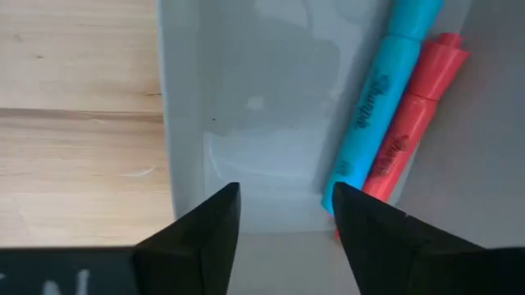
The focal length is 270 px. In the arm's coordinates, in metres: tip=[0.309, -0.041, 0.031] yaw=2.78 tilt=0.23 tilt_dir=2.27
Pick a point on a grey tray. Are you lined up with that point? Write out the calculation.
Grey tray: pixel (246, 123)
Spot straight below the gripper: (270, 155)
Error right in the image ≈ -0.012 m
Error up in the image ≈ 0.020 m
Image right, in the arm's axes = (cos(yaw), sin(yaw)) = (cos(2.78), sin(2.78)) = (-0.935, 0.354)
Image up, in the arm's axes = (-sin(yaw), cos(yaw)) = (-0.354, -0.935)
Move = error right × image right + error up × image up = -0.012 × (-0.935, 0.354) + 0.020 × (-0.354, -0.935) = (0.004, -0.023) m
Target = tip + move = (0.309, -0.041) + (0.004, -0.023) = (0.313, -0.064) m
Length of the move = √(0.004² + (-0.023)²) = 0.023 m
Lined up (within 0.02 m)? 0.023 ≥ 0.02, so no
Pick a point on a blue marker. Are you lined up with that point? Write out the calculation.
Blue marker: pixel (377, 106)
Spot straight below the gripper: (270, 155)
Error right in the image ≈ 0.049 m
Error up in the image ≈ 0.029 m
Image right, in the arm's axes = (cos(yaw), sin(yaw)) = (cos(2.78), sin(2.78)) = (-0.935, 0.354)
Image up, in the arm's axes = (-sin(yaw), cos(yaw)) = (-0.354, -0.935)
Move = error right × image right + error up × image up = 0.049 × (-0.935, 0.354) + 0.029 × (-0.354, -0.935) = (-0.056, -0.010) m
Target = tip + move = (0.309, -0.041) + (-0.056, -0.010) = (0.253, -0.051) m
Length of the move = √((-0.056)² + (-0.010)²) = 0.057 m
Lined up (within 0.02 m)? 0.057 ≥ 0.02, so no
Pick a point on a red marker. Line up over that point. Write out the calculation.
Red marker: pixel (410, 123)
Spot straight below the gripper: (270, 155)
Error right in the image ≈ 0.066 m
Error up in the image ≈ 0.021 m
Image right, in the arm's axes = (cos(yaw), sin(yaw)) = (cos(2.78), sin(2.78)) = (-0.935, 0.354)
Image up, in the arm's axes = (-sin(yaw), cos(yaw)) = (-0.354, -0.935)
Move = error right × image right + error up × image up = 0.066 × (-0.935, 0.354) + 0.021 × (-0.354, -0.935) = (-0.069, 0.004) m
Target = tip + move = (0.309, -0.041) + (-0.069, 0.004) = (0.240, -0.037) m
Length of the move = √((-0.069)² + 0.004²) = 0.069 m
Lined up before moving (within 0.02 m)? 0.069 ≥ 0.02, so no
